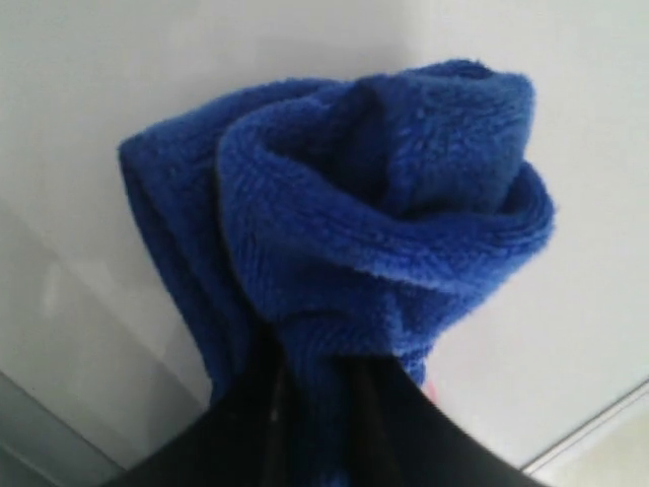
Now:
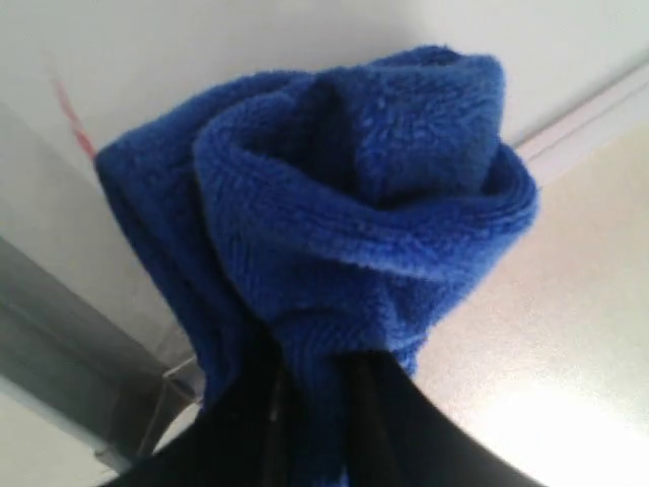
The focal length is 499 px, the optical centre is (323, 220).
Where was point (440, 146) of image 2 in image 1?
moved
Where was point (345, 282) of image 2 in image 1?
moved
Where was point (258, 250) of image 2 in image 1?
moved
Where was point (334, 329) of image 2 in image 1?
moved
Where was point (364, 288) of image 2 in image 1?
moved
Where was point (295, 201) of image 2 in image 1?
moved
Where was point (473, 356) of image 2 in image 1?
out of view
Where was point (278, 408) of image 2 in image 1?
on the gripper
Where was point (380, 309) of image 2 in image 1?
moved
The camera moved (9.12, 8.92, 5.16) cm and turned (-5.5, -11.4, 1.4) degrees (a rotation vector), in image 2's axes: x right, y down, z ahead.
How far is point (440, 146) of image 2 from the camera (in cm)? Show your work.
Same point in image 1: it moved, so can't triangulate
Estimated depth: about 9.2 cm
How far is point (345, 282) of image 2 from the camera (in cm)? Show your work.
Same point in image 1: it moved, so can't triangulate
Estimated depth: about 9.2 cm
